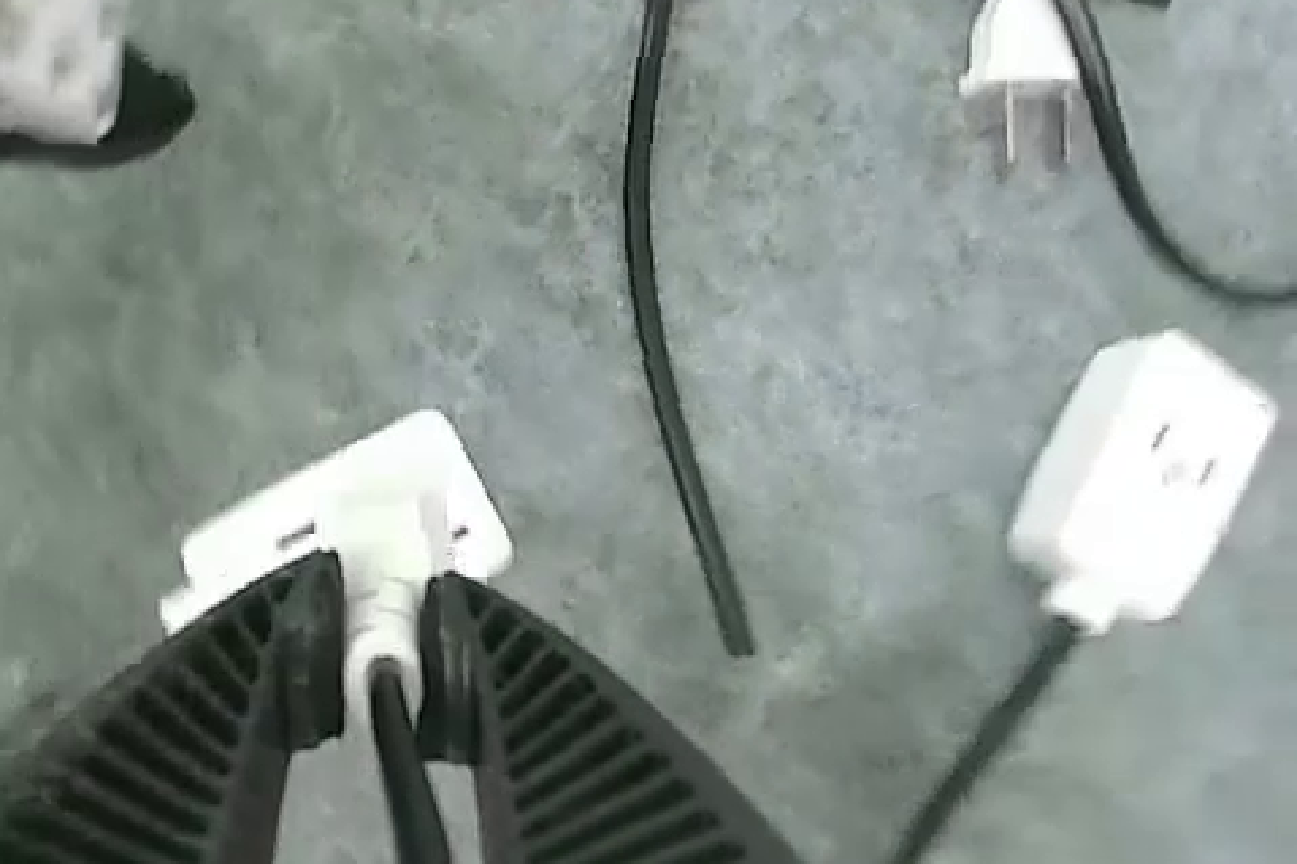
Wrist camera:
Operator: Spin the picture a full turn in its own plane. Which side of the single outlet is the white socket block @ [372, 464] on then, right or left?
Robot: left
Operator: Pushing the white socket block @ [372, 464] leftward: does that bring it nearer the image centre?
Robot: no
